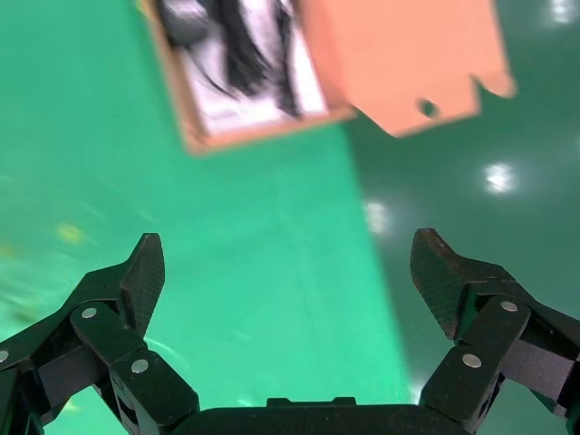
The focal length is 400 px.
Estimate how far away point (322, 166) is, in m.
0.470
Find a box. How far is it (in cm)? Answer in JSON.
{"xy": [401, 53], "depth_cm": 45.4}
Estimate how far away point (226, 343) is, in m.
0.417
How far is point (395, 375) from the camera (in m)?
0.498
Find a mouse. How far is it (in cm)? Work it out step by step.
Pixel: (188, 33)
Endpoints: (162, 23), (211, 23)
Span in the image = 211 - 162 = 49 px
Actual span: about 5.1 cm
Distance from the camera = focal length * actual span / span in the image = 400 * 5.1 / 49 = 41.6 cm
